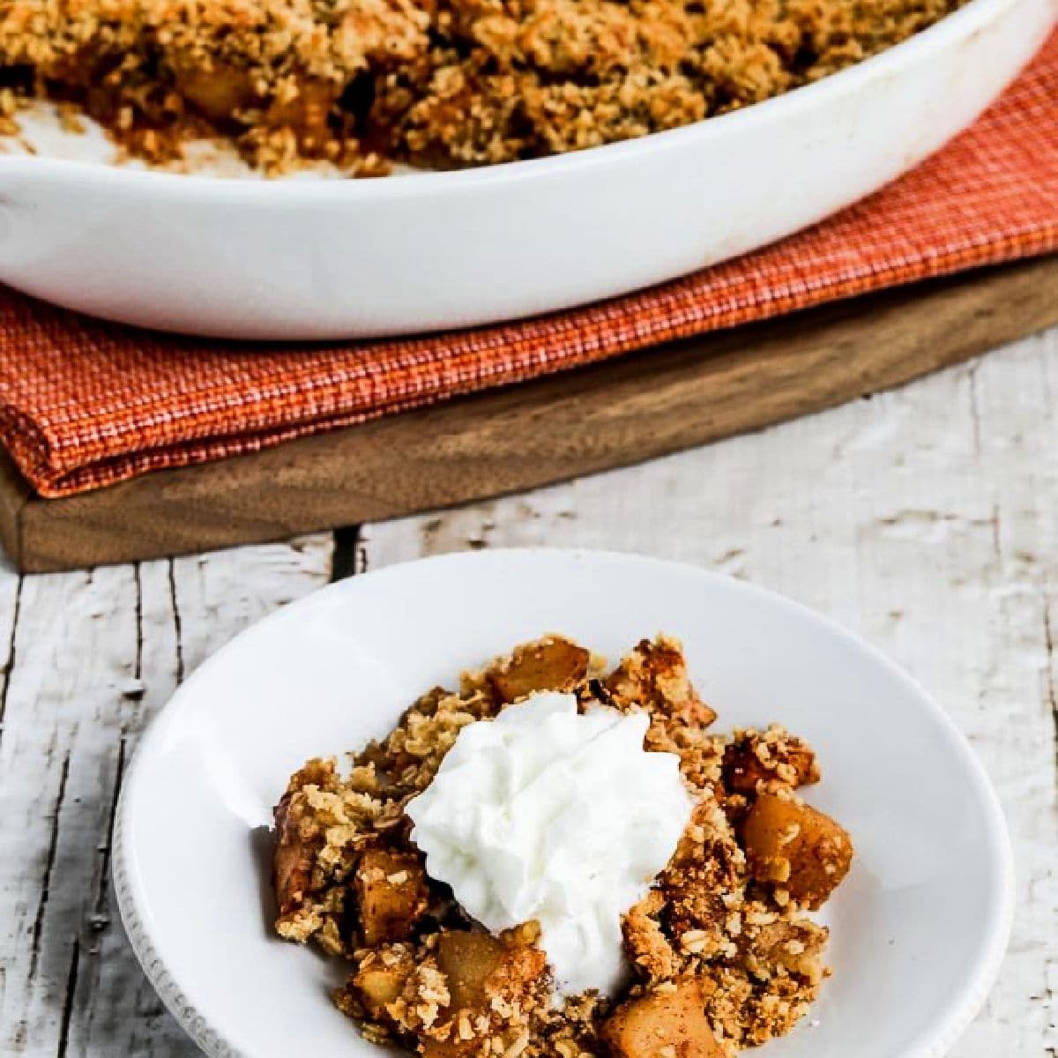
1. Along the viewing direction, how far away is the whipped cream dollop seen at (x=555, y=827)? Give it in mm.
Looks like 516 mm.
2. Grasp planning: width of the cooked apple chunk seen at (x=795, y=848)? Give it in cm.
About 2.1 cm.
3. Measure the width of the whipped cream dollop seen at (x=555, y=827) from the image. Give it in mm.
47 mm or so.
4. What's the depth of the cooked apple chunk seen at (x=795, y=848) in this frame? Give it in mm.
536 mm.
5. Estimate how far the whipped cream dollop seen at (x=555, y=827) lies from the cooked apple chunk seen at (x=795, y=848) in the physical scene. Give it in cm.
Close to 4.8 cm.
